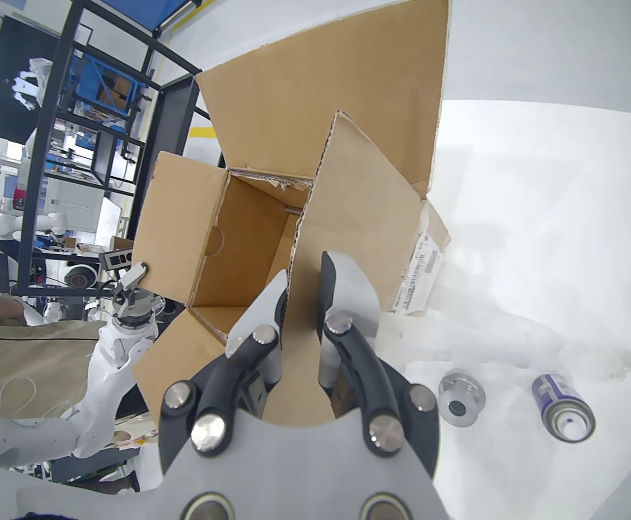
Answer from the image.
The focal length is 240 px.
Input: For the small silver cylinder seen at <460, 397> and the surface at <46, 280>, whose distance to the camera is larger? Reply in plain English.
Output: In terms of distance to the camera, between the small silver cylinder seen at <460, 397> and the surface at <46, 280> the larger belongs to the surface at <46, 280>.
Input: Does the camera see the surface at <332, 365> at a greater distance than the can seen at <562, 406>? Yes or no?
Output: no
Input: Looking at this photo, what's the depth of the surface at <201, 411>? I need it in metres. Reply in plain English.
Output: The depth of the surface at <201, 411> is 0.060m.
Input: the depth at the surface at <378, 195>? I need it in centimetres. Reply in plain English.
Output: The camera sees the surface at <378, 195> at a depth of 13.6cm.
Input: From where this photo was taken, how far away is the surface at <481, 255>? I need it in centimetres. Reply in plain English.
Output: From the lens, the surface at <481, 255> is about 33.8cm away.
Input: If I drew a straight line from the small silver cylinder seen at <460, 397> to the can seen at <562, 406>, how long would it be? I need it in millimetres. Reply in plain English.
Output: The vector from the small silver cylinder seen at <460, 397> to the can seen at <562, 406> has a length of 104mm.
